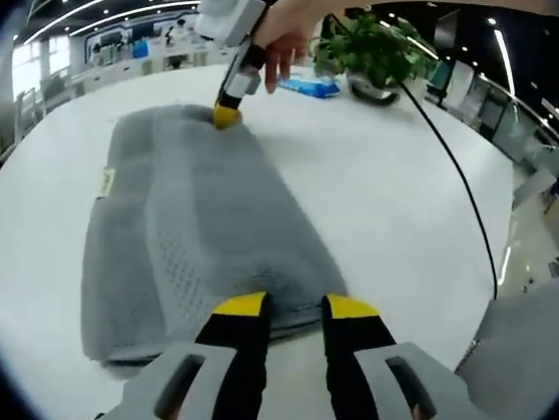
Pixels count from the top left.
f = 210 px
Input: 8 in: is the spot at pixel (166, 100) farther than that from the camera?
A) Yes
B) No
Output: A
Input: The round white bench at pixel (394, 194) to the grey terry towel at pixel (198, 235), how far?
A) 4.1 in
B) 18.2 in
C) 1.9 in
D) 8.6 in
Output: D
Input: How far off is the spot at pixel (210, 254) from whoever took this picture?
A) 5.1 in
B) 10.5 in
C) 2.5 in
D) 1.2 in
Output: A
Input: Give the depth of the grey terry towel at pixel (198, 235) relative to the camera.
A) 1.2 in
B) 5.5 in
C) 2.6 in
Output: B
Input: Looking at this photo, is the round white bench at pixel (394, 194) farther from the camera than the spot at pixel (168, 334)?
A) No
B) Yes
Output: B
